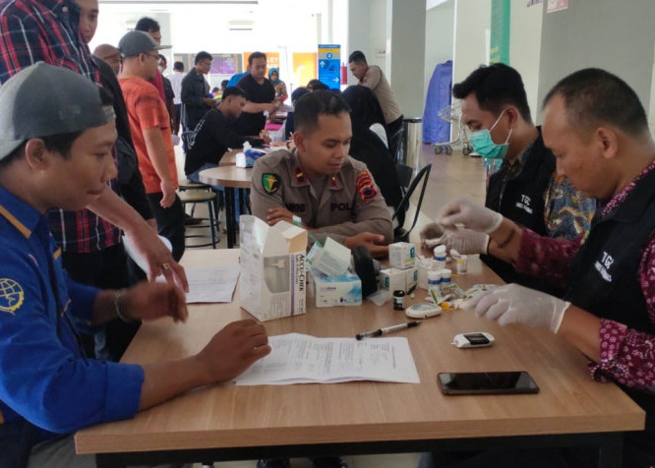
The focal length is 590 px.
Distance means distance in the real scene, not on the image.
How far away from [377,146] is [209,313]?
208cm

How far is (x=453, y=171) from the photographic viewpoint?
8.35 m

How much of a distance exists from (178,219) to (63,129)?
255 centimetres

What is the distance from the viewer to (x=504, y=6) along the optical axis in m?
4.72

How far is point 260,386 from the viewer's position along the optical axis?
1100 millimetres

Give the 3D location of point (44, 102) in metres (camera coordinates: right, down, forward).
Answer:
(-0.49, -0.23, 1.01)

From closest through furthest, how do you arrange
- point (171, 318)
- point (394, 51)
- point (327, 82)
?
point (171, 318), point (394, 51), point (327, 82)

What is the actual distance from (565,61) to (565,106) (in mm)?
2185

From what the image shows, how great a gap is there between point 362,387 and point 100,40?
714 inches

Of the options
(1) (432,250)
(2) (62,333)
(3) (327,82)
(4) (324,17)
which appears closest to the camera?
(2) (62,333)

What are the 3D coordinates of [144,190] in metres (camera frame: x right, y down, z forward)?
(-0.72, -0.17, 2.29)

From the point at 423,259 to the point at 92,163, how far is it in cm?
99

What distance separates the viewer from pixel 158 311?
140 cm

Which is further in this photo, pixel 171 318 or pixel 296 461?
pixel 296 461

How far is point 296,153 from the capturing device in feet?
7.40

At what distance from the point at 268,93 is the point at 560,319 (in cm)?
604

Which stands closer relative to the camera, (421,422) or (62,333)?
(421,422)

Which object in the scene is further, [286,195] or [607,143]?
[286,195]

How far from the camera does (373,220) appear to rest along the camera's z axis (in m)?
2.19

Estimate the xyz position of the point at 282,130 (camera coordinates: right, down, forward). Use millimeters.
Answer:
(-471, -1093, 6175)

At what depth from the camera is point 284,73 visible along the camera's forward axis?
18.0 meters

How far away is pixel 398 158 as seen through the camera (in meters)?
6.65

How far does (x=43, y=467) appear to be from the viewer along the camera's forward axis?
43.8 inches
